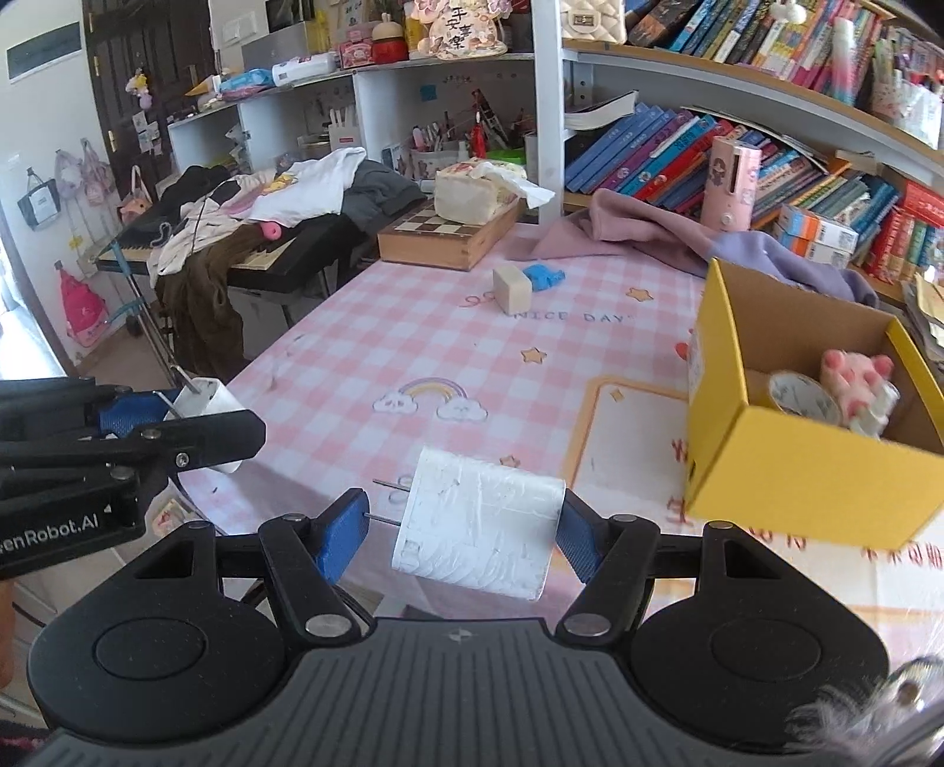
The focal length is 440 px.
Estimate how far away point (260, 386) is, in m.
0.450
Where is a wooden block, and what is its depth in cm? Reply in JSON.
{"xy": [511, 288], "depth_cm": 49.2}
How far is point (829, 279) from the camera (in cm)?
48.7
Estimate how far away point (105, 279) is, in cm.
182.0
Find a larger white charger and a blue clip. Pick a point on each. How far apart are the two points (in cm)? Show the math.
Larger white charger: at (481, 531), depth ≈ 12.5 cm
Blue clip: at (543, 277), depth ≈ 54.8 cm
Difference across the image ≈ 21.7 cm
Depth difference = 54.8 - 12.5 = 42.3 cm
Total distance = sqrt(difference across the image^2 + depth difference^2) = sqrt(21.7^2 + 42.3^2) = 47.5 cm
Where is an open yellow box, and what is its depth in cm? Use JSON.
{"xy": [797, 472], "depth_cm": 22.9}
